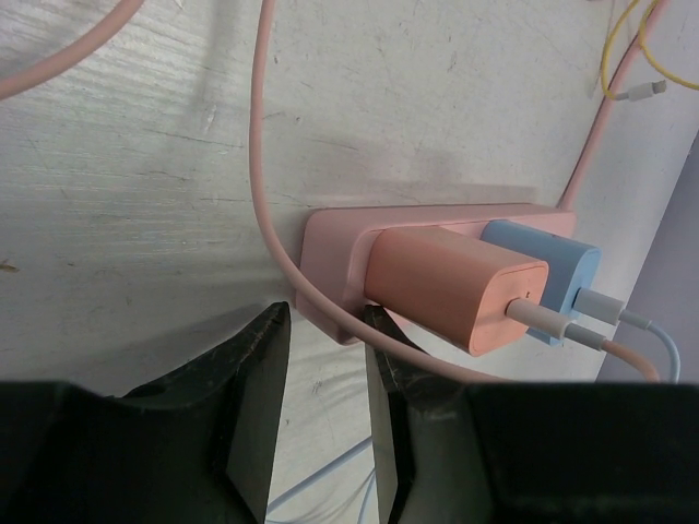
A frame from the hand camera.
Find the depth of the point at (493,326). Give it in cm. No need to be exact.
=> 12
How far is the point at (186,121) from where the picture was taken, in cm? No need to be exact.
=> 11
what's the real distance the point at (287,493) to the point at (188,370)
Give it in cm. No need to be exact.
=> 15
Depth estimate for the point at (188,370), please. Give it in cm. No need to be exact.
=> 9
